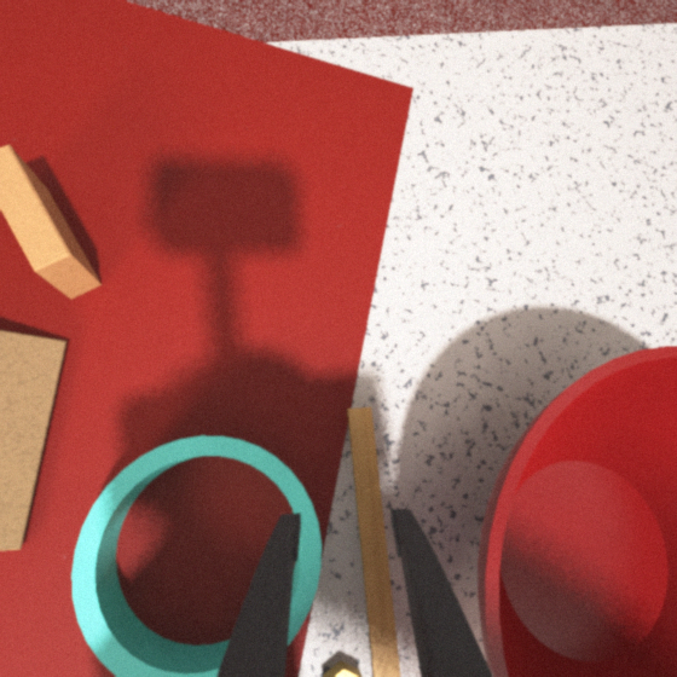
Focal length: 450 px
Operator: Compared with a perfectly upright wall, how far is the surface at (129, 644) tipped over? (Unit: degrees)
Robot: 1
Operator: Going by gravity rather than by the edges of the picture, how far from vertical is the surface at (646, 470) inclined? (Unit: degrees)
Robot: 34
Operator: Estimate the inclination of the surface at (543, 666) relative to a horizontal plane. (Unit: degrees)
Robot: 56
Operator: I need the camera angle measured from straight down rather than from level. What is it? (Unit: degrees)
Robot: 16
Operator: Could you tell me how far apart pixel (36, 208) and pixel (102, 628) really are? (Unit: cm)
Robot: 16.2
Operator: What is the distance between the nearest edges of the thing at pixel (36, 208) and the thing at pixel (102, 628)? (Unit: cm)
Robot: 8.3
